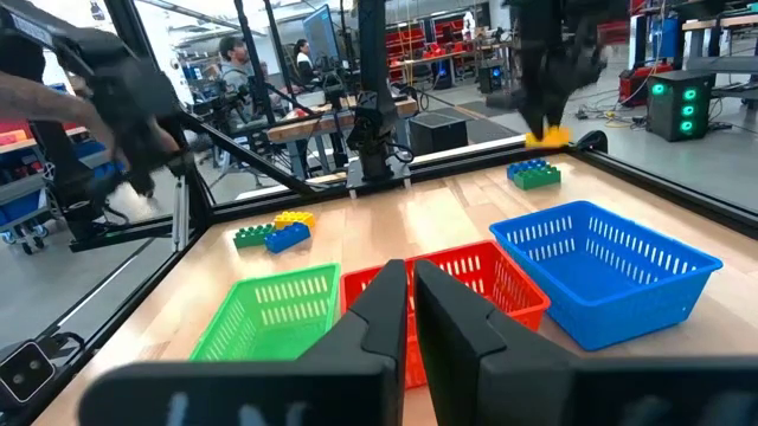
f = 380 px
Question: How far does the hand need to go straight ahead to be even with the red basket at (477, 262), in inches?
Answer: 9.2 inches

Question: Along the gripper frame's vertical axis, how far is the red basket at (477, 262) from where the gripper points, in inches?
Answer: down 4.8 inches

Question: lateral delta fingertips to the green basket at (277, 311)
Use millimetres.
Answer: left 114 millimetres

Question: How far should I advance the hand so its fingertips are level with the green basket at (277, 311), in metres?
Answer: 0.237 metres

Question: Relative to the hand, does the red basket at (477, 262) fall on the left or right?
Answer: right

